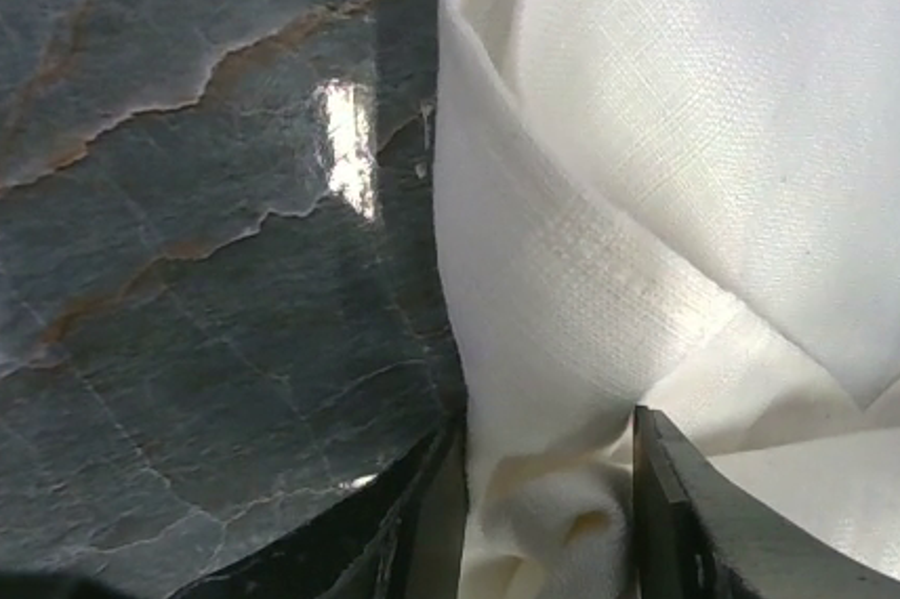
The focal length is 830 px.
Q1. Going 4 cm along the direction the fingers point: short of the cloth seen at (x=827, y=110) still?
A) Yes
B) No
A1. A) Yes

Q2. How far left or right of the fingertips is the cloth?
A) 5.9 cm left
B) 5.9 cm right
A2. B) 5.9 cm right

